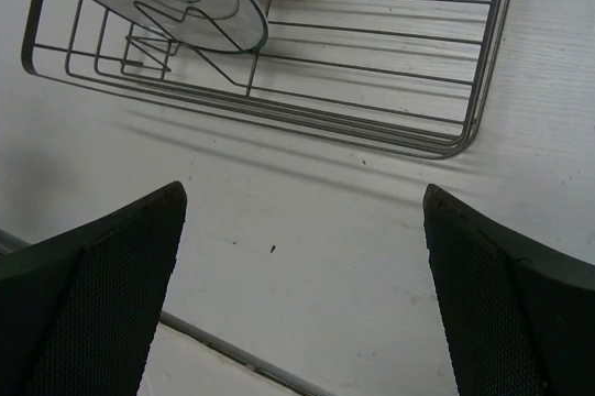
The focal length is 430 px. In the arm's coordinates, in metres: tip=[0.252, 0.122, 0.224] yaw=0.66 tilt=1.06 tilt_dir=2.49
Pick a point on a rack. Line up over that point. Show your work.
Rack: pixel (385, 9)
Spot straight below the gripper: (428, 194)
Error right in the picture ≈ -0.031 m
Error up in the picture ≈ 0.157 m
Picture right, in the arm's axes = (cos(yaw), sin(yaw)) = (cos(0.66), sin(0.66)) = (0.790, 0.613)
Picture up, in the arm's axes = (-sin(yaw), cos(yaw)) = (-0.613, 0.790)
Move = error right × picture right + error up × picture up = -0.031 × (0.790, 0.613) + 0.157 × (-0.613, 0.790) = (-0.121, 0.105) m
Goal = tip + move = (0.252, 0.122) + (-0.121, 0.105) = (0.131, 0.227) m
Length of the move = √((-0.121)² + 0.105²) = 0.160 m
Lined up already (within 0.02 m)? 0.160 ≥ 0.02, so no
